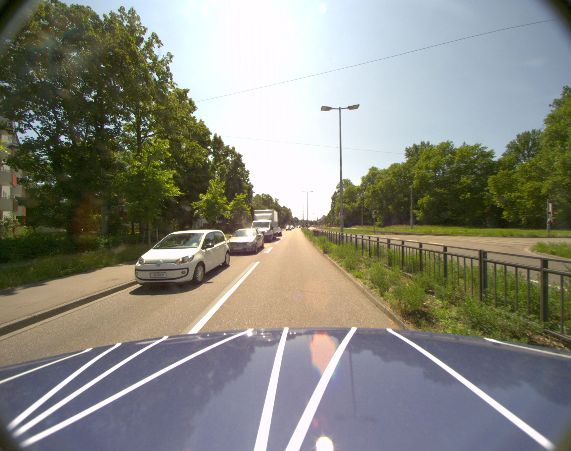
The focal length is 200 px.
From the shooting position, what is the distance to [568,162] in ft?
89.7

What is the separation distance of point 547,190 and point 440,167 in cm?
2599

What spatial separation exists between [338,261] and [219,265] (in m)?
4.38

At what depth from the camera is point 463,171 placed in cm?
4967

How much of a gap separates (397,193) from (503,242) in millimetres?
51065

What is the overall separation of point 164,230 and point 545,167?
58.9m

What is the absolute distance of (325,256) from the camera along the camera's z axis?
9642 mm

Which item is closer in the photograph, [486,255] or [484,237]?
[486,255]

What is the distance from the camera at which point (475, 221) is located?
46.5m

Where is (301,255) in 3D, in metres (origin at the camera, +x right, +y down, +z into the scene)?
(0.83, 1.52, 10.99)

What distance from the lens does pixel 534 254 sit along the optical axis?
10.0 meters

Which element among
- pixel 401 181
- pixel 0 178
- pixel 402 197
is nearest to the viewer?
pixel 0 178

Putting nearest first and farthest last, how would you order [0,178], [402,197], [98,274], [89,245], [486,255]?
[98,274] → [486,255] → [89,245] → [0,178] → [402,197]

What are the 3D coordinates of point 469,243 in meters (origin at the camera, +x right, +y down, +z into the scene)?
(14.17, 1.18, 15.53)

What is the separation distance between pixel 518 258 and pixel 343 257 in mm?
9326

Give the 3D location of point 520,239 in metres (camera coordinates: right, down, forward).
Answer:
(21.17, 1.04, 18.20)

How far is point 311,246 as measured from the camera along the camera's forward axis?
49.0 feet

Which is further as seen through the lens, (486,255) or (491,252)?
(491,252)

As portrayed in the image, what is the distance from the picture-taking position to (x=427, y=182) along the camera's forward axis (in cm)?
5655

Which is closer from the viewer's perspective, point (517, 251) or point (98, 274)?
point (98, 274)

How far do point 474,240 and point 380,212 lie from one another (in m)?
51.3

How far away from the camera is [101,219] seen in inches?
597

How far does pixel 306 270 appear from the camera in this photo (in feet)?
24.2
